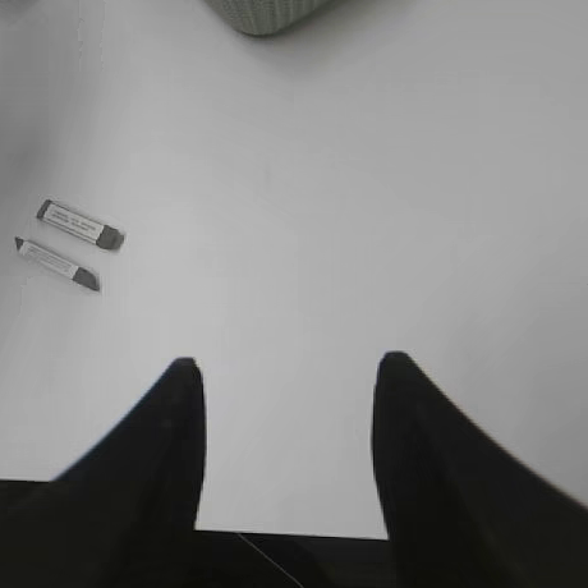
**Question:** If the camera swivels sideways, in which direction, left or right, does the marker seen at x=31, y=251 get centred before it is lost?
[A] left [B] right
**Answer:** A

**Question:** Which vertical rule-of-thirds line is the marker seen at x=31, y=251 farther from: left or right?
[A] left [B] right
**Answer:** B

**Question:** Suppose the eraser seen at x=54, y=212 gets bumped rightward in the photo. Does that move it toward the centre?
[A] no [B] yes
**Answer:** B

